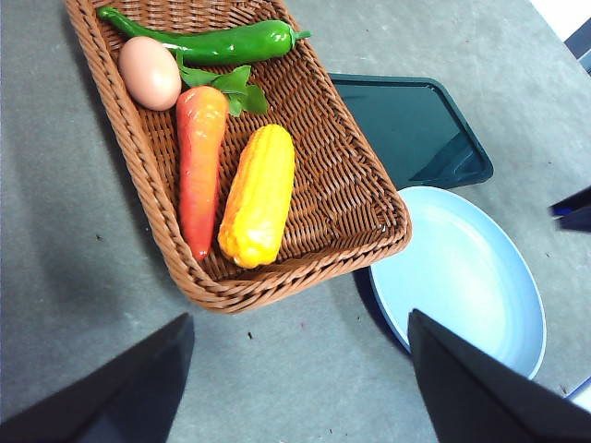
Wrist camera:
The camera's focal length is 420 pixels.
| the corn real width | 4.5 centimetres. |
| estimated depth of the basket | 36.2 centimetres. |
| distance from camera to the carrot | 30.7 centimetres. |
